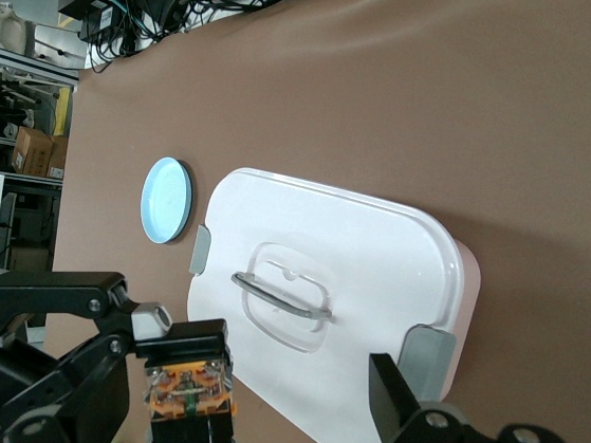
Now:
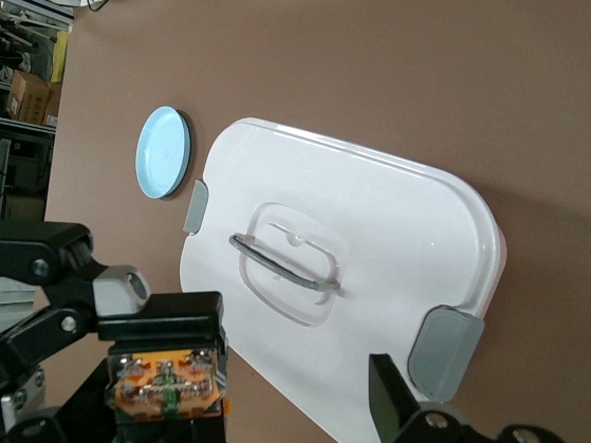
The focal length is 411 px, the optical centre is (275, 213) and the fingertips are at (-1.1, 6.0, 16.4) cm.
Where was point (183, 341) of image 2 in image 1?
[199, 355]
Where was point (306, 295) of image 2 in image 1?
[302, 324]
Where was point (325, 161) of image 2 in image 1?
[312, 203]
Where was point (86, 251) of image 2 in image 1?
[123, 292]
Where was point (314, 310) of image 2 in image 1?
[310, 337]
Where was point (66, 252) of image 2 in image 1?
[111, 293]
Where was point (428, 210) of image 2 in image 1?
[401, 242]
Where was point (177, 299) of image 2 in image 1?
[192, 326]
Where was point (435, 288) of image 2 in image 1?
[411, 309]
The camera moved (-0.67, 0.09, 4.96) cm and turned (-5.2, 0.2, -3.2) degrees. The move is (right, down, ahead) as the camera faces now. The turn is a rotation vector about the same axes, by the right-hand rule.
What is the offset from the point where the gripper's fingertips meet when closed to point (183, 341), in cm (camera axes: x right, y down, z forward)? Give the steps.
In image 1: (199, 355)
Lens distortion: small
Corrected for the turn = (199, 355) rotated by (5.2, -0.2, 3.2) degrees = (193, 310)
Shift in y = 310 - 341 = -31 px
Pixels from centre = 310 - 213 = 97 px
Depth = (focal length × move down - pixels from centre × move ahead) / shift = (411 × 0.09 - 97 × 4.96) / (-31) = (36.99 - 481.12) / (-31) = -444.13 / (-31) = 14.3 cm
Right of the camera = (x - centre x) × depth / focal length = (183 - 275) × 14.3 / 411 = -3.2 cm
Down from the camera = (y - centre y) × depth / focal length = (341 - 213) × 14.3 / 411 = 4.5 cm
Offset = (right, down, depth) - fingertips = (-3.2, 4.5, 14.3) - (-1.1, 6.0, 16.4) = (-2.1, -1.5, -2.1) cm
Between the fingers? maybe
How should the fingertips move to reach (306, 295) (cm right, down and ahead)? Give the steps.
In image 1: (302, 324)
Lens distortion: small, but the shift is too small to rely on once the turn is undone
Depth ≈ 37.1 cm
Right of the camera = (x - centre x) × depth / focal length = (306 - 275) × 37.1 / 411 = 2.8 cm
Down from the camera = (y - centre y) × depth / focal length = (295 - 213) × 37.1 / 411 = 7.4 cm
Offset = (right, down, depth) - fingertips = (2.8, 7.4, 37.1) - (-1.1, 6.0, 16.4) = (3.9, 1.4, 20.7) cm
Between the fingers? no
